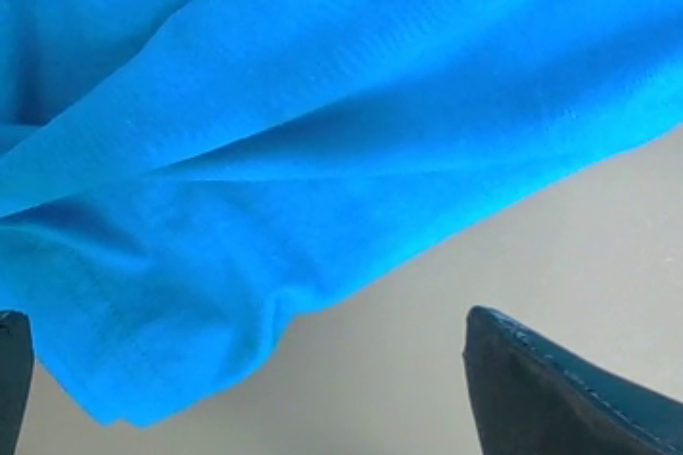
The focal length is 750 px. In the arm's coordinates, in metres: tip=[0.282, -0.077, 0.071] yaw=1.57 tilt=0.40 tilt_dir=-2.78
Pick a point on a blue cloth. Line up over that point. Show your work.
Blue cloth: at (177, 48)
Going straight down, the gripper lands at: (274, 220)
Error right in the picture ≈ -0.019 m
Error up in the picture ≈ 0.047 m
Picture right, in the arm's axes = (cos(yaw), sin(yaw)) = (cos(1.57), sin(1.57)) = (0.001, 1.000)
Picture up, in the arm's axes = (-sin(yaw), cos(yaw)) = (-1.000, 0.001)
Move = error right × picture right + error up × picture up = -0.019 × (0.001, 1.000) + 0.047 × (-1.000, 0.001) = (-0.047, -0.019) m
Target = tip + move = (0.282, -0.077) + (-0.047, -0.019) = (0.235, -0.096) m
Distance to move = √((-0.047)² + (-0.019)²) = 0.051 m
Lined up before moving (within 0.02 m)? 0.051 ≥ 0.02, so no
